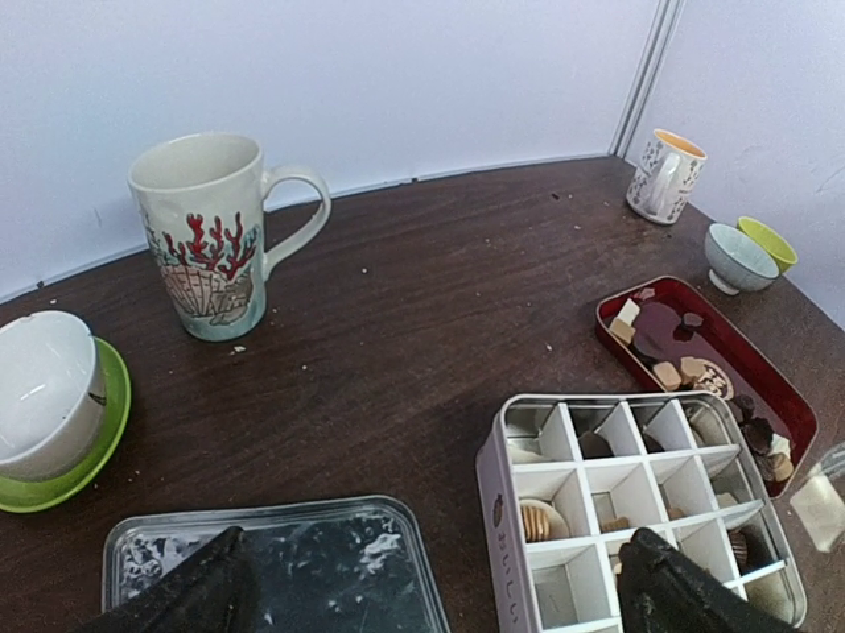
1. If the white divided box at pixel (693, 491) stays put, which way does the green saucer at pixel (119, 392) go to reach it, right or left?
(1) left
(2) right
(2) right
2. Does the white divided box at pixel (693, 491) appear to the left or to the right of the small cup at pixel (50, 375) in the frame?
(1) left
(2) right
(2) right
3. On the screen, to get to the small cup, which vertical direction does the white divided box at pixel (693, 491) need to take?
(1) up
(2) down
(1) up
